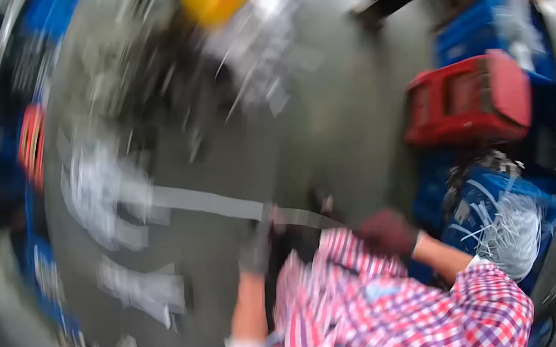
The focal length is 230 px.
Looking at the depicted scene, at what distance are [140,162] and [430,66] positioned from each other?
1.520 m

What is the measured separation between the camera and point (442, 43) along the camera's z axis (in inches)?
36.85

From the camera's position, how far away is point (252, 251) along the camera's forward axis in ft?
1.265

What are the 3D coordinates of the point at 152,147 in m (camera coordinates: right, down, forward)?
(-0.303, -0.057, 0.504)

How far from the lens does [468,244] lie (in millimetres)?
613

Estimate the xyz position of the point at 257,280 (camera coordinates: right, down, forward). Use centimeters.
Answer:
(-3.9, 19.3, 38.9)

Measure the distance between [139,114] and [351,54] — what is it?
1281 millimetres

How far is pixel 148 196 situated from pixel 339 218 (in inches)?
37.58

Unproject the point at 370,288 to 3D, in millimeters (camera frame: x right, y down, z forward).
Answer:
(126, 164, 282)

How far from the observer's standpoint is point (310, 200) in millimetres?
1258

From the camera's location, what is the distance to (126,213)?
544 millimetres

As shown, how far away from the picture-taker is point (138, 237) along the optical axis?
562 millimetres

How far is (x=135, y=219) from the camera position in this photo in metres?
0.544

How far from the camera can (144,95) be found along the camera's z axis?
1.274 feet

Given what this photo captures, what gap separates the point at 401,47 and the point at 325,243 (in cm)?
132.6

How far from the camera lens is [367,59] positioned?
1.259m
